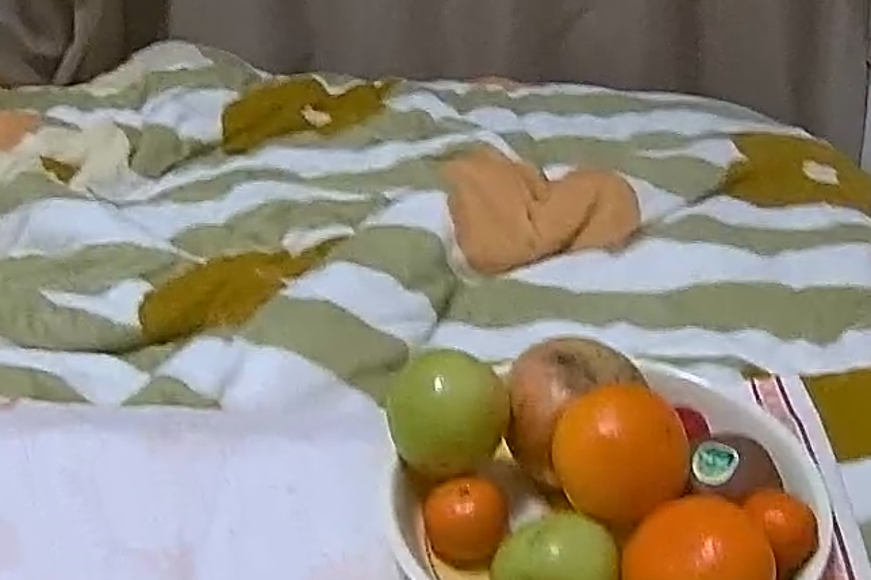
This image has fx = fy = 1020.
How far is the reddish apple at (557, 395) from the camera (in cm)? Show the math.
Real span ≈ 6.6 cm
Edges: (512, 451), (601, 344)
Apparent span = √((601 - 512)² + (451 - 344)²) = 139 px
Depth = focal length · real span / apparent span = 1020 · 6.6 / 139 = 48.4 cm
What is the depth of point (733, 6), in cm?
148.0
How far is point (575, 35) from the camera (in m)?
1.52
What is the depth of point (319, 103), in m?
1.37
